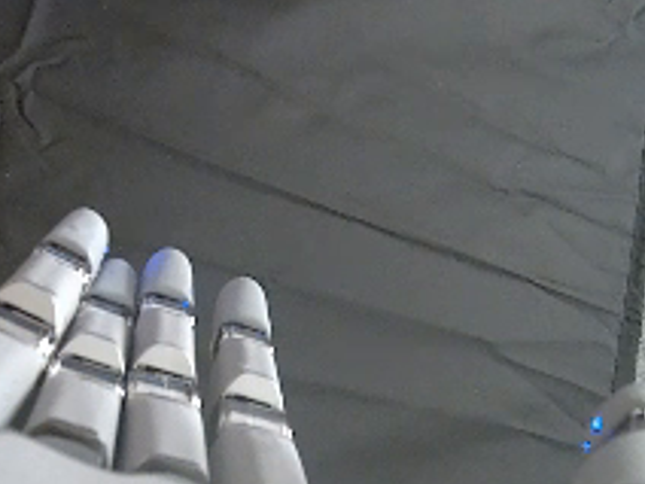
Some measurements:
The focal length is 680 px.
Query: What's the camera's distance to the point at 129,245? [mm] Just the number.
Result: 623
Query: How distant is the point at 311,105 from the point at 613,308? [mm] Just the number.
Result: 439
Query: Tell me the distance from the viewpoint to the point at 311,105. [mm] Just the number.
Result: 747
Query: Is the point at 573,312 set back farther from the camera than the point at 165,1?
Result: Yep.
